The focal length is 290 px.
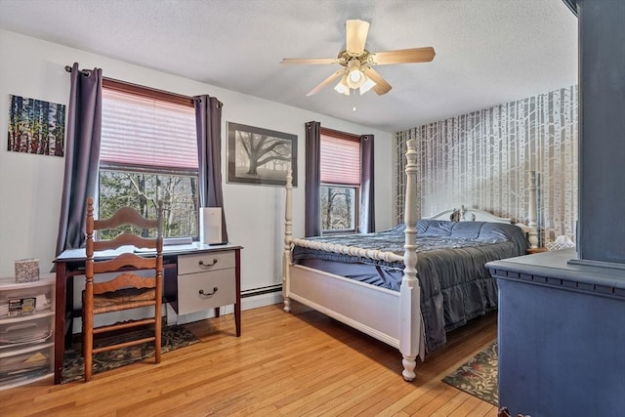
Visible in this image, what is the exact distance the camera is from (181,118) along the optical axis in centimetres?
300

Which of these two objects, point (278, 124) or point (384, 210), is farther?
point (384, 210)

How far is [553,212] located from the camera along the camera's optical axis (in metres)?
3.31

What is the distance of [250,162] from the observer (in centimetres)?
341

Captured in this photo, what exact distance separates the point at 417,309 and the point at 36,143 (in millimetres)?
3132

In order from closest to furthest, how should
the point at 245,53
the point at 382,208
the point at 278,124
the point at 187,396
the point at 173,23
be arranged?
the point at 187,396
the point at 173,23
the point at 245,53
the point at 278,124
the point at 382,208

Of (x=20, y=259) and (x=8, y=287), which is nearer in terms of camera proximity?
(x=8, y=287)

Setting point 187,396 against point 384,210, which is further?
point 384,210

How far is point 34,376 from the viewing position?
1.93 m

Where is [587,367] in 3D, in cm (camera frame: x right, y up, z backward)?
(67, -39, -72)

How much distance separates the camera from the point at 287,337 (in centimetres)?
258

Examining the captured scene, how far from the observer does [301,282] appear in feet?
10.0

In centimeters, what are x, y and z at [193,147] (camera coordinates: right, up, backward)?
(-124, 63, -307)

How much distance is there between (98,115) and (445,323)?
326 centimetres

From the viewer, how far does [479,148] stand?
3.93 meters

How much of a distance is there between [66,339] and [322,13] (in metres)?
3.10

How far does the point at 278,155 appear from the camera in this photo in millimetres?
3637

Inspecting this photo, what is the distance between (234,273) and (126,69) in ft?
6.94

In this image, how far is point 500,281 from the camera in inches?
35.4

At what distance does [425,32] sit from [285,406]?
2.67 m

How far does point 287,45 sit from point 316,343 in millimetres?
2459

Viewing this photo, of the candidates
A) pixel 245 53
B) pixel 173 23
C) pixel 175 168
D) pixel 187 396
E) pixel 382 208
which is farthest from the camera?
pixel 382 208

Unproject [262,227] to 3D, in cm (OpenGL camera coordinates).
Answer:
(-60, -22, -350)
